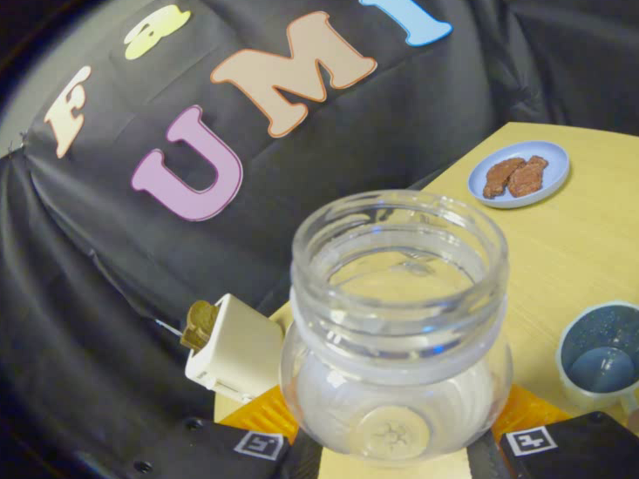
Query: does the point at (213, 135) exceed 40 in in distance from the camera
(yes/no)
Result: No.
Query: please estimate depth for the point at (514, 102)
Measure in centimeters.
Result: ~64.2 cm.
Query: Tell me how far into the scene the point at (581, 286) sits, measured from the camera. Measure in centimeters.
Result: ~21.3 cm.
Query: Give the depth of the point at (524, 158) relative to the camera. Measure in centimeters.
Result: ~44.1 cm.
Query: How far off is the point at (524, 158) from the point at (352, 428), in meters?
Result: ~0.595 m.
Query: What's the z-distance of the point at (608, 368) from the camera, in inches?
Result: ~4.7 in.
